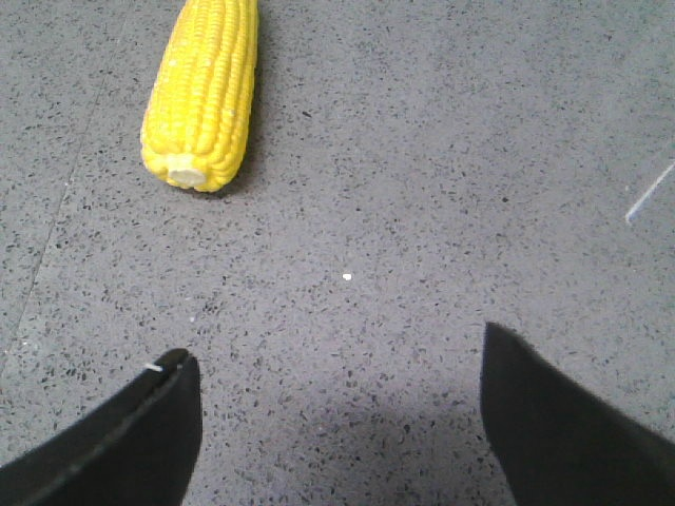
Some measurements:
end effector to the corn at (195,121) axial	15 cm
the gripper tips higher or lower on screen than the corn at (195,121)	lower
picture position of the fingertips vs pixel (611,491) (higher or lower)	higher
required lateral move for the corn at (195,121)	left
